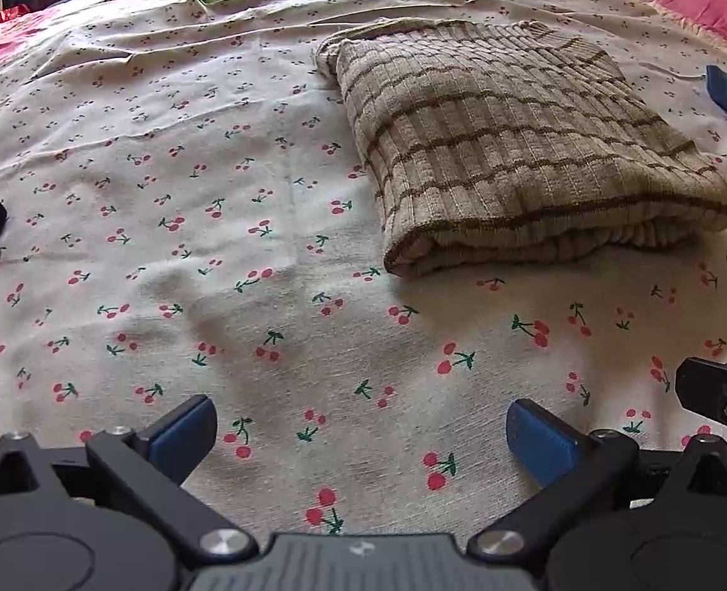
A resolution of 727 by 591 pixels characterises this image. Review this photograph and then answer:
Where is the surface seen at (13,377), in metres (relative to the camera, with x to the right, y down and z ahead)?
(-0.168, 0.040, 0.178)

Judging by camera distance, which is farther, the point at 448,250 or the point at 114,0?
the point at 114,0

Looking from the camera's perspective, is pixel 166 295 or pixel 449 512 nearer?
pixel 449 512

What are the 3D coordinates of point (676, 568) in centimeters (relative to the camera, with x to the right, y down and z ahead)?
(4.1, 3.5, 4.3)

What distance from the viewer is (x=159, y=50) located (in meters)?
0.425

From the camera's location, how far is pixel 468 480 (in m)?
0.150

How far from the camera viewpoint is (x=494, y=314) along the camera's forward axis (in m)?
0.184

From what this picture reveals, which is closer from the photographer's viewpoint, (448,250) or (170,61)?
(448,250)

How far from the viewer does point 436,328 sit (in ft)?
0.621

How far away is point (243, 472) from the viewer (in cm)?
16.7

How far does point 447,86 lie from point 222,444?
20.4 cm

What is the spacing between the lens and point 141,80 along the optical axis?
409 millimetres

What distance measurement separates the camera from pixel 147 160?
0.310 meters

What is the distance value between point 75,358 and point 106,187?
155mm

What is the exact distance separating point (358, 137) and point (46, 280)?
199mm

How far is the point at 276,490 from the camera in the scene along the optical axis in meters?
0.162

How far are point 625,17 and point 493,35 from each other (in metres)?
0.343

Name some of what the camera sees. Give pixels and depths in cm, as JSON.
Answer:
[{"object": "cherry sheet", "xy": [169, 247], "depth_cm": 25.4}]
